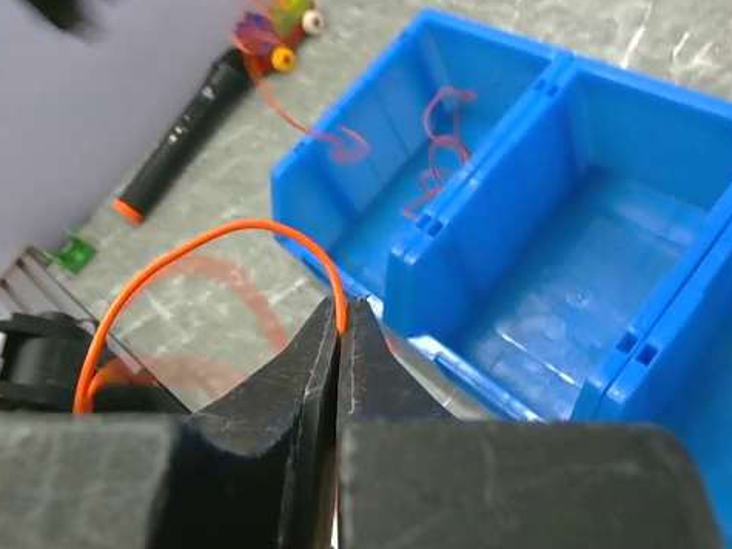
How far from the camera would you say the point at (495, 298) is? Approximately 0.491 m
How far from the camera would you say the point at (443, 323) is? Approximately 0.468 m
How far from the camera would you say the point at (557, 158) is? Approximately 0.468 m
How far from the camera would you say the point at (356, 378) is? Approximately 0.094 m
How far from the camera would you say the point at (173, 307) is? Approximately 0.615 m
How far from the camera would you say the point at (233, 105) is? Approximately 0.725 m
